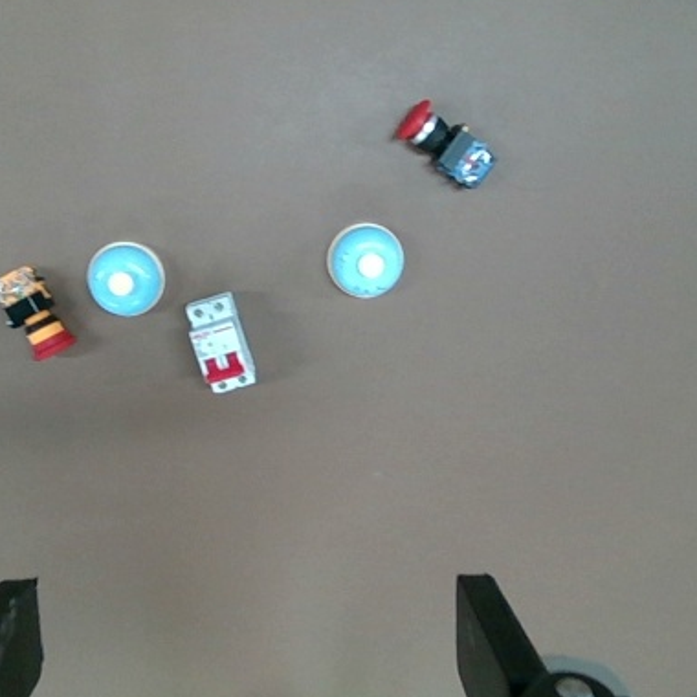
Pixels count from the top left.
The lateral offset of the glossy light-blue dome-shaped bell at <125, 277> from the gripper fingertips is 121 millimetres left.
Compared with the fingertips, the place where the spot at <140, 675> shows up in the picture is lower.
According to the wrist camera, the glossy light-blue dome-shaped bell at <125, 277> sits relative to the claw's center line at 55 millimetres up.
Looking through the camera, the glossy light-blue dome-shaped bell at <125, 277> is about 574 millimetres away.
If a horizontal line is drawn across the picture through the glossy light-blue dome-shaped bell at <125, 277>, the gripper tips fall below it.
